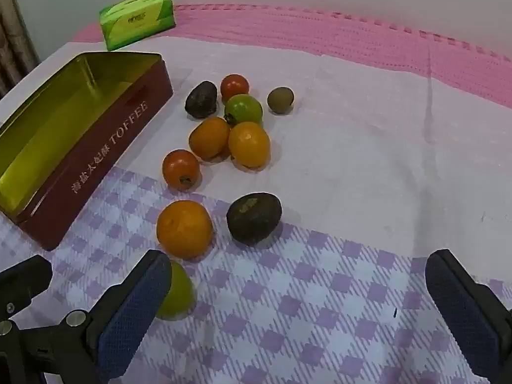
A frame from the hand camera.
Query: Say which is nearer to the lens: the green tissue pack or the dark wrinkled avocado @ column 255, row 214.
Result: The dark wrinkled avocado
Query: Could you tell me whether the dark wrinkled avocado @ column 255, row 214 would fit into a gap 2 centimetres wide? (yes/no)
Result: No
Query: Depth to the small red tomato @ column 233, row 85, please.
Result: Around 29.7 centimetres
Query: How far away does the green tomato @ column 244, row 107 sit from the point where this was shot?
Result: Around 26.0 centimetres
